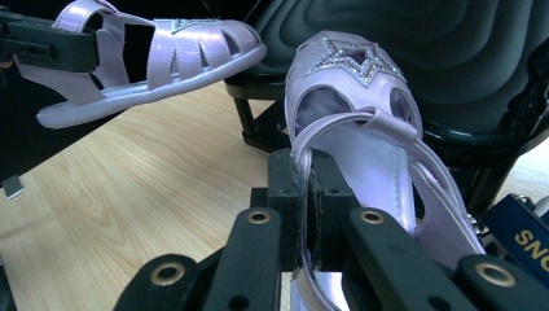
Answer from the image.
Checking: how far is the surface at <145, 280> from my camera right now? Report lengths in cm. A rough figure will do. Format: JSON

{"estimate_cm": 5}

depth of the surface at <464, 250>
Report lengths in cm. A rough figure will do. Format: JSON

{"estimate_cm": 9}

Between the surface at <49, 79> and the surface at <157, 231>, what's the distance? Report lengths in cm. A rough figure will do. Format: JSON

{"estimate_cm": 17}

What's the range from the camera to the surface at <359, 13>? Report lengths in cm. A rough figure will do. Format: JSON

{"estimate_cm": 25}

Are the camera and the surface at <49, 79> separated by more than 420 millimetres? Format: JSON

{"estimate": false}

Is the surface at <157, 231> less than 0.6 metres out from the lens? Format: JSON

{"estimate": true}

